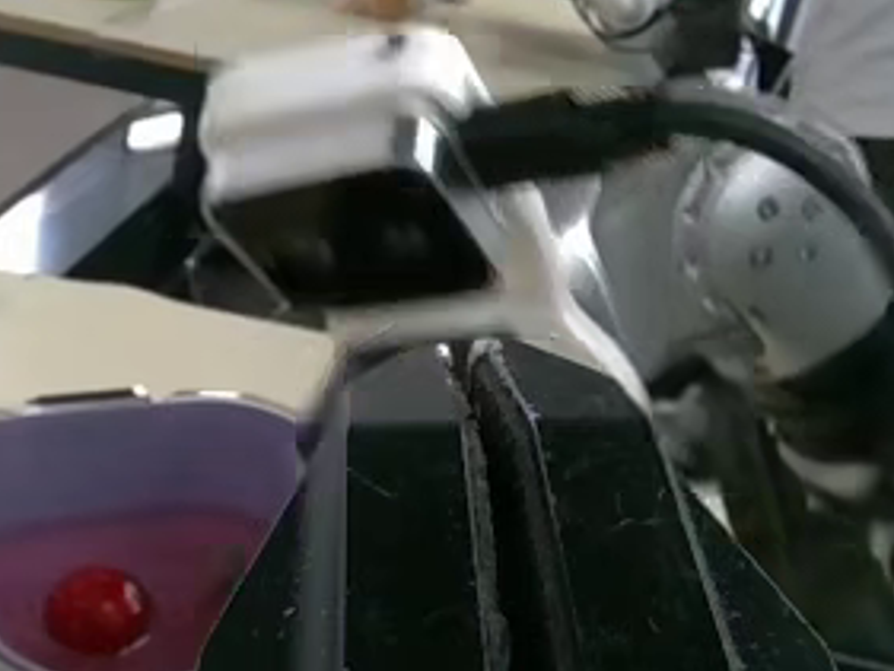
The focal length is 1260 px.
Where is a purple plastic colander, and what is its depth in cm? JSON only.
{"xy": [167, 494], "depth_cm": 46.6}
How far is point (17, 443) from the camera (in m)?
0.432
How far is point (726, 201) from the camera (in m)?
0.282
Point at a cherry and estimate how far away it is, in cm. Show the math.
Position in the image: (97, 615)
Endpoints: (46, 612), (151, 612)
Apparent span = 151 − 46 = 105 px
Actual span ≈ 3.3 cm
Depth = focal length × actual span ÷ apparent span = 1260 × 3.3 ÷ 105 = 39.6 cm
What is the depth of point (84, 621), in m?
0.395
